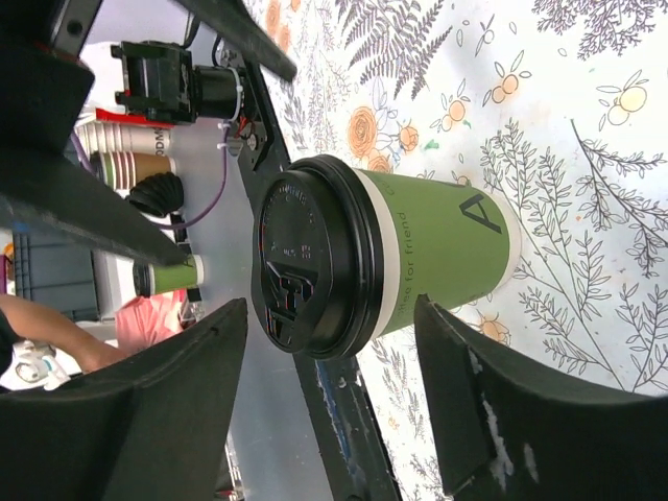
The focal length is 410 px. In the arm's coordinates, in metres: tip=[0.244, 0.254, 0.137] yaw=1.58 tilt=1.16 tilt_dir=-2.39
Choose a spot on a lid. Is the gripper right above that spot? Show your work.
Lid: at (316, 265)
Going straight down, the gripper lands at: (339, 306)
Gap right in the picture ≈ -0.013 m
Gap up in the picture ≈ 0.014 m
Picture right, in the arm's axes = (cos(yaw), sin(yaw)) = (cos(1.58), sin(1.58)) = (-0.009, 1.000)
Picture up, in the arm's axes = (-sin(yaw), cos(yaw)) = (-1.000, -0.009)
Move = gap right × picture right + gap up × picture up = -0.013 × (-0.009, 1.000) + 0.014 × (-1.000, -0.009) = (-0.014, -0.013) m
New position = tip + move = (0.244, 0.254) + (-0.014, -0.013) = (0.230, 0.241) m
Length of the move = √((-0.014)² + (-0.013)²) = 0.019 m
Lined up (within 0.02 m)? 0.019 < 0.02, so yes
